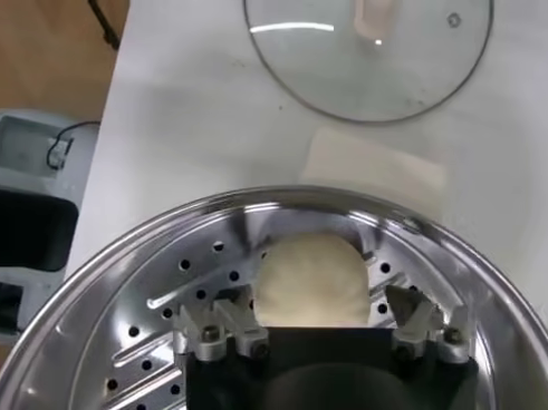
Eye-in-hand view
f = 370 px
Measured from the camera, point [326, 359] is 5.7 in away.
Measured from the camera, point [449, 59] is 15.5 in away.
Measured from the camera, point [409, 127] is 15.6 in away.
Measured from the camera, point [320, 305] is 9.6 in away.
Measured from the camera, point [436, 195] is 15.4 in away.
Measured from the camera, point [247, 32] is 16.0 in away.
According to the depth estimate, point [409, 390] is 4.9 in from the camera.
